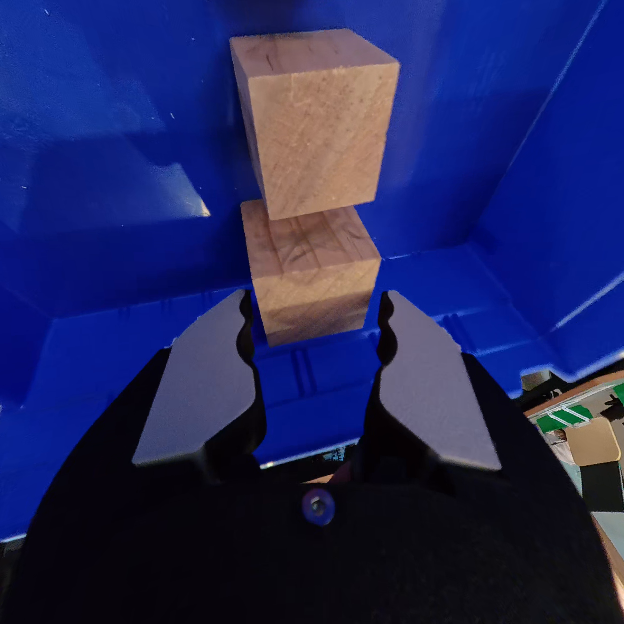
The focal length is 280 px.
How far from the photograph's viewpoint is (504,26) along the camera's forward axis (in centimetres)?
10.1

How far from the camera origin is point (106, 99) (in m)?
0.09

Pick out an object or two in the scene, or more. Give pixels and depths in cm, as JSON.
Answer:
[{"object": "deep blue plastic bin", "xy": [92, 162], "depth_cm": 10.6}]

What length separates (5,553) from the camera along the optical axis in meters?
1.53

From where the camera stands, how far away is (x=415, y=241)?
0.18m

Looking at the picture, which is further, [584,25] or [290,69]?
[584,25]

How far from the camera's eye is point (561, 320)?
144 millimetres

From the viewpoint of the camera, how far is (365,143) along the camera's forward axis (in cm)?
8.6

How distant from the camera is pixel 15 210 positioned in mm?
113

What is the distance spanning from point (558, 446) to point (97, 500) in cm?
314.9

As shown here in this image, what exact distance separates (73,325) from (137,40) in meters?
0.14

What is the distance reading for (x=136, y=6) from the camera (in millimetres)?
79

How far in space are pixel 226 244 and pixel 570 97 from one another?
0.553 ft

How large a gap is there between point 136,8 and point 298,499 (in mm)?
130

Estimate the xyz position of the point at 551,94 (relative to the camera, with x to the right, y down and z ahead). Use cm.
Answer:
(10.8, -9.7, 12.4)

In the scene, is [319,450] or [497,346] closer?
[319,450]

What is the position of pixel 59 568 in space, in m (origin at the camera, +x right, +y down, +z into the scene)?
(-0.040, 0.041, 0.045)

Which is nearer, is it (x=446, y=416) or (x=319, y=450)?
(x=446, y=416)
